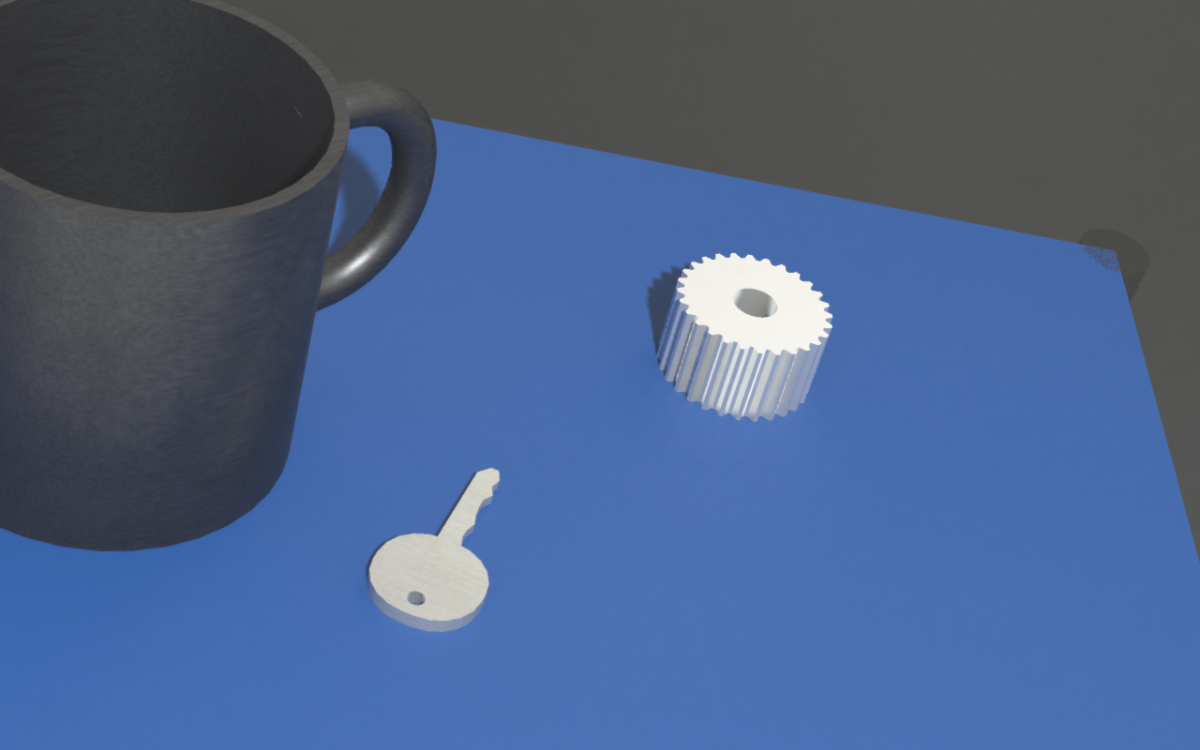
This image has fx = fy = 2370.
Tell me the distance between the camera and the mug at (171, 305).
The depth is 44.3 cm.
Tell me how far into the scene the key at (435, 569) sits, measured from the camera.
49.4 cm.
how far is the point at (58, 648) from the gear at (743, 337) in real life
About 17.7 cm.
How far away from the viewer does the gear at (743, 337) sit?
Approximately 55.0 cm.
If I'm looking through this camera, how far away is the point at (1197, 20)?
It's 94.3 cm away.
